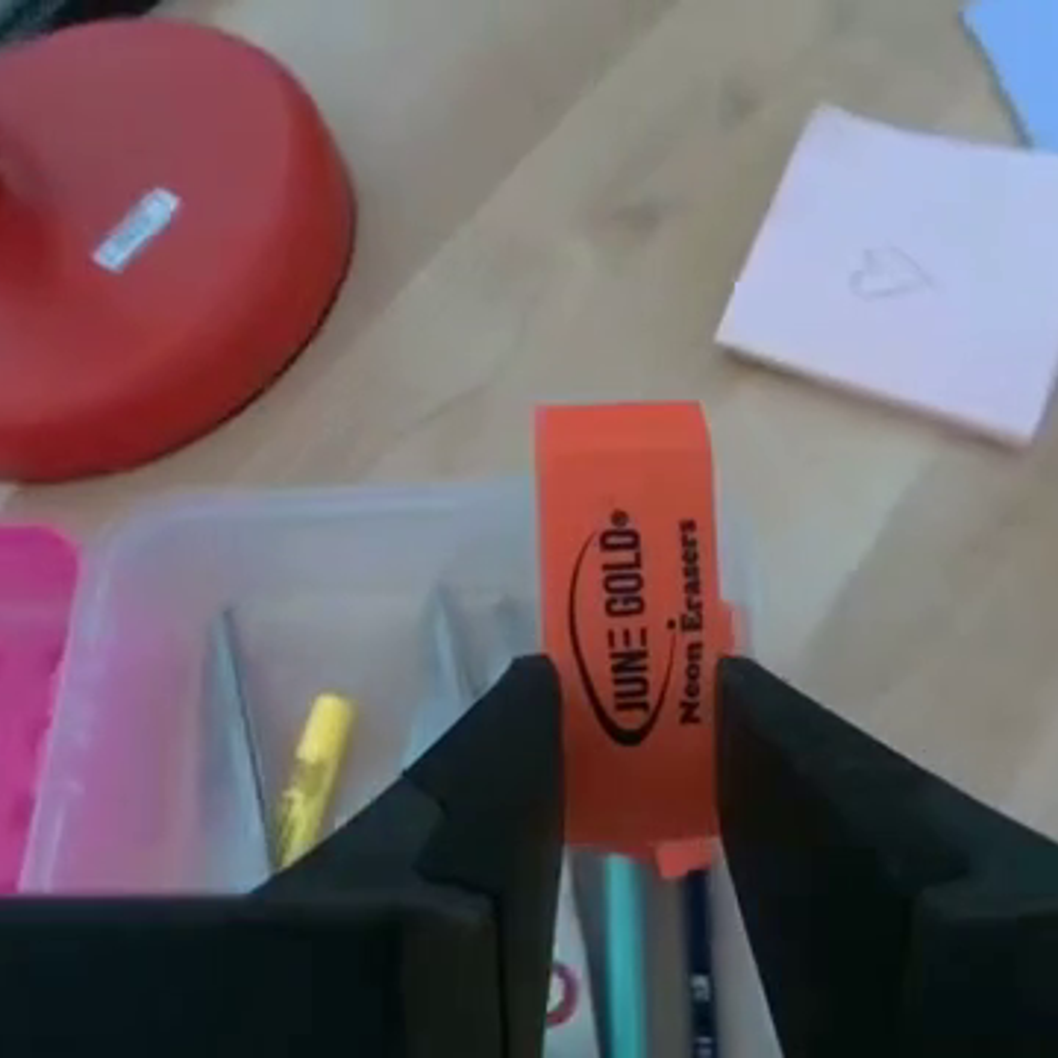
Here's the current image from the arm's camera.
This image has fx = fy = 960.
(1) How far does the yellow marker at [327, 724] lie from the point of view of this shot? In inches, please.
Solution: The camera sees the yellow marker at [327, 724] at a depth of 7.7in.
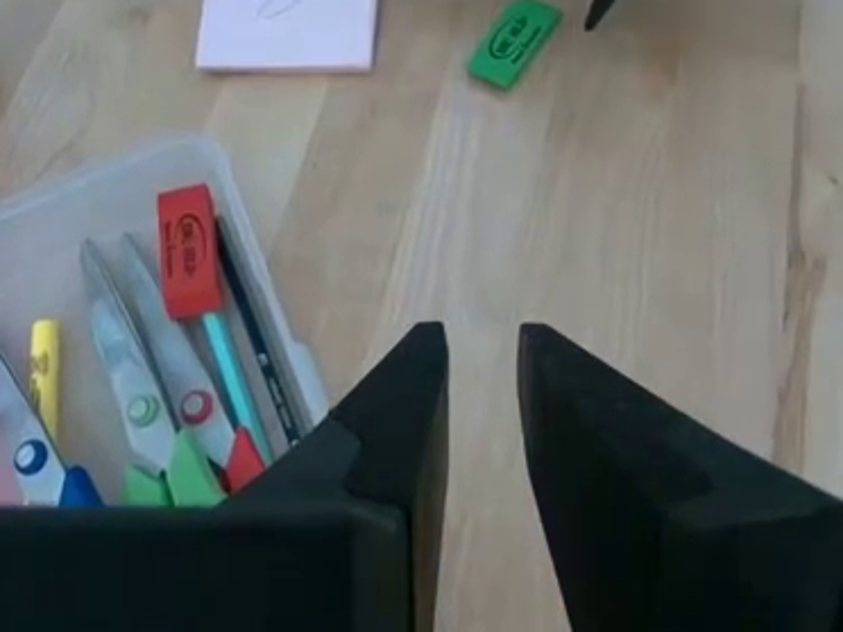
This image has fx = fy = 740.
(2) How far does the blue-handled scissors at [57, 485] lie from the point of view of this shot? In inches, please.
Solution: The camera sees the blue-handled scissors at [57, 485] at a depth of 9.0in.
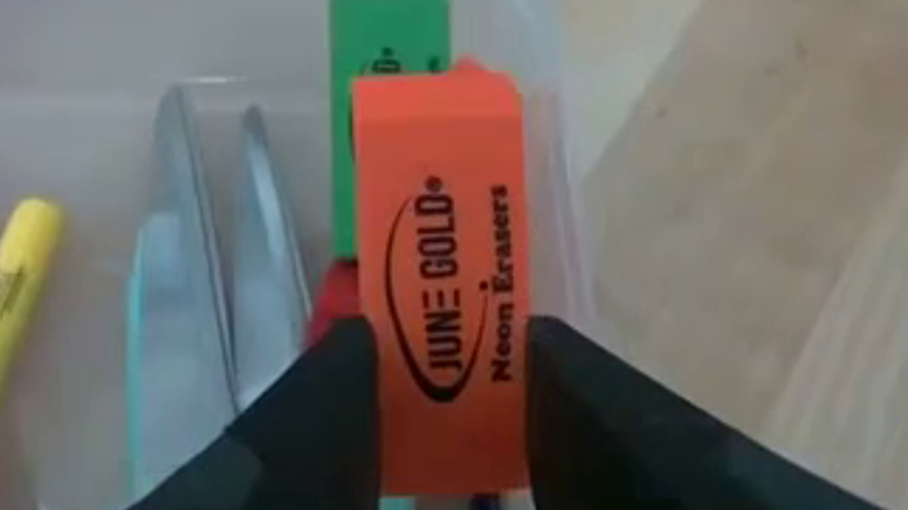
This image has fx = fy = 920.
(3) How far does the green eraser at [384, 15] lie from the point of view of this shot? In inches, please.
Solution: The camera sees the green eraser at [384, 15] at a depth of 5.9in.
